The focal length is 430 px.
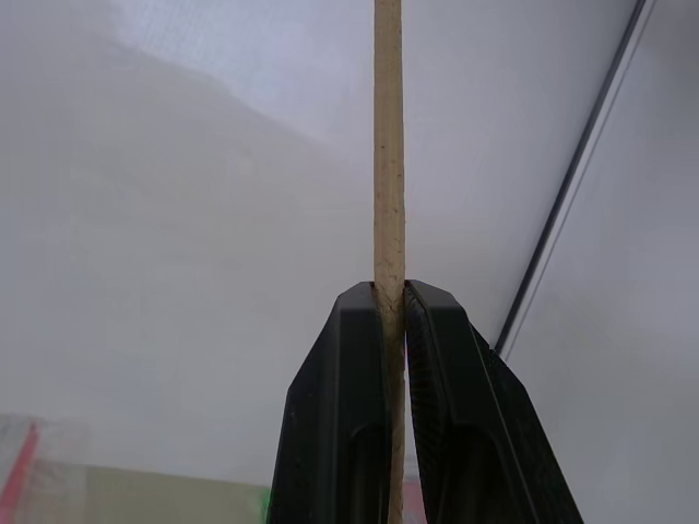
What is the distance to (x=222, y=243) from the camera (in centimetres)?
49.0

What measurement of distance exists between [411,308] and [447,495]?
3.3 centimetres

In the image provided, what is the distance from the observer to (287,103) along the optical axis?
0.47 m

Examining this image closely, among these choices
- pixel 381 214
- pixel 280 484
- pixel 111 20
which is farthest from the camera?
pixel 111 20

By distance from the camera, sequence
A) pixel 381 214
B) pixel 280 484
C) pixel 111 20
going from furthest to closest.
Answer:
pixel 111 20
pixel 381 214
pixel 280 484

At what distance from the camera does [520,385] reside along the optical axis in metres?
0.07

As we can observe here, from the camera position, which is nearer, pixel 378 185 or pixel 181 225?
pixel 378 185

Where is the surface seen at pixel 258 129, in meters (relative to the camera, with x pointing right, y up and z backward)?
(-0.097, 0.143, -0.460)

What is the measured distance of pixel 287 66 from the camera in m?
0.46

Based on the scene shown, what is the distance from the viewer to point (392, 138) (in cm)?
10.0

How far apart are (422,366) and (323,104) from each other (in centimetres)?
45.4

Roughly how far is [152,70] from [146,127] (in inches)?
2.16

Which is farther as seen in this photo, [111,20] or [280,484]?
[111,20]

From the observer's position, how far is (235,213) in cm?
49.0

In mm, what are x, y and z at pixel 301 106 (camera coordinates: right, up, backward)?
(-53, 173, -476)

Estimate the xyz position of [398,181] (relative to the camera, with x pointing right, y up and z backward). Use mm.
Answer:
(11, 19, -100)

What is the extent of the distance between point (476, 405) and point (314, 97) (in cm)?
46.5

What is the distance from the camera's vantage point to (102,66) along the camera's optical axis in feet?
1.34

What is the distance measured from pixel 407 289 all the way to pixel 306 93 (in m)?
0.43

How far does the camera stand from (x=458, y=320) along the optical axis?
7.5 cm

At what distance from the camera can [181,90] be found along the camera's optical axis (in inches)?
17.02

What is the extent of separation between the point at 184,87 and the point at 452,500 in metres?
0.46
